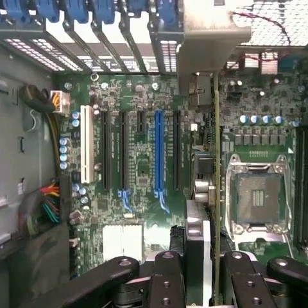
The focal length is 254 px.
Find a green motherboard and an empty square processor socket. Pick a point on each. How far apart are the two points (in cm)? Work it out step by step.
Green motherboard: pixel (140, 97), depth: about 29.0 cm
Empty square processor socket: pixel (257, 196), depth: about 29.5 cm
Difference across the image: about 17.8 cm
Depth difference = 29.5 - 29.0 = 0.5 cm
Distance = sqrt(difference across the image^2 + depth difference^2) = sqrt(17.8^2 + 0.5^2) = 17.8 cm
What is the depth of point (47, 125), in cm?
27.9
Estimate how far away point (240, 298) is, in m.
0.075
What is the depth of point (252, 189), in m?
0.294
